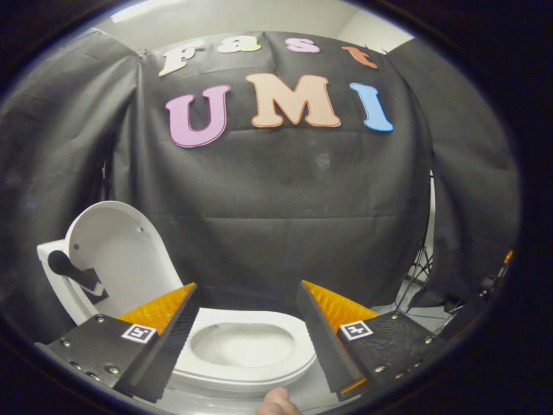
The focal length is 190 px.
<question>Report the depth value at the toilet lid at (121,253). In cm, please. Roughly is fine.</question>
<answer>33 cm</answer>
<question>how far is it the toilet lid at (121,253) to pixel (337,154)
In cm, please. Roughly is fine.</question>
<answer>80 cm</answer>
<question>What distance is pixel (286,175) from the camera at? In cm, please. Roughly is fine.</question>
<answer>70 cm</answer>
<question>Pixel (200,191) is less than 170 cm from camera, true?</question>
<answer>Yes</answer>
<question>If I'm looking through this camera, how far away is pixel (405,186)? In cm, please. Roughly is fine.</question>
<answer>68 cm</answer>
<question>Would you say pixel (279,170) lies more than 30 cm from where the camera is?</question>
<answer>Yes</answer>
